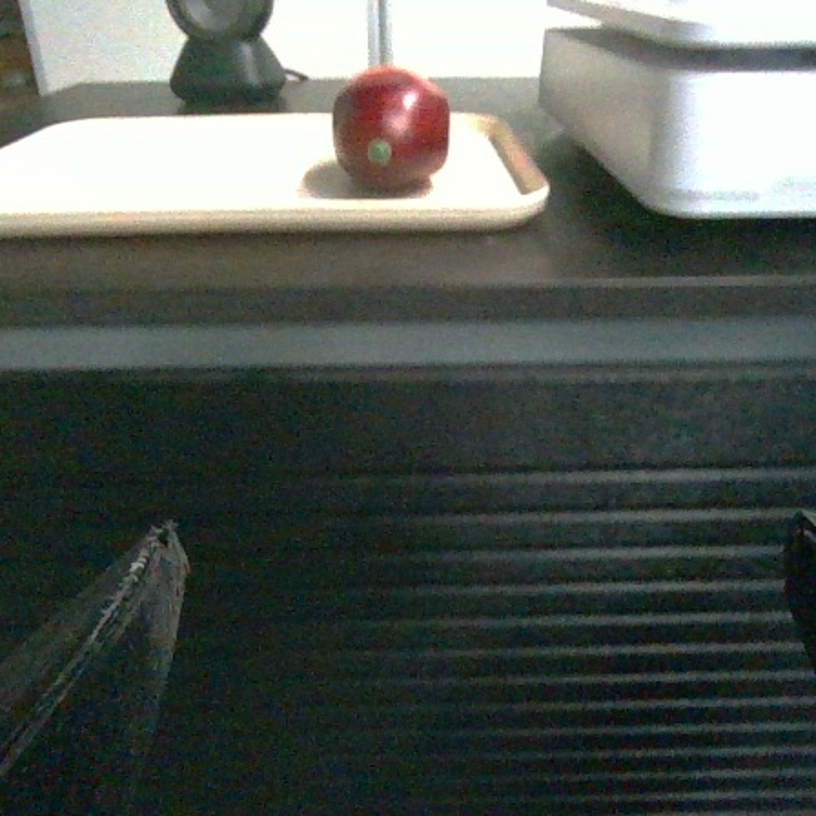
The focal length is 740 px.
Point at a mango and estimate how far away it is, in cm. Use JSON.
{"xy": [392, 130], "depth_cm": 35.1}
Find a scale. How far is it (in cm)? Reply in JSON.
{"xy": [762, 115], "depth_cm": 27.7}
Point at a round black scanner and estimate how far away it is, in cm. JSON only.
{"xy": [224, 24], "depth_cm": 63.8}
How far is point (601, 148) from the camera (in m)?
0.369
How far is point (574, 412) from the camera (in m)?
0.304
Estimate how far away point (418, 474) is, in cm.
31.6
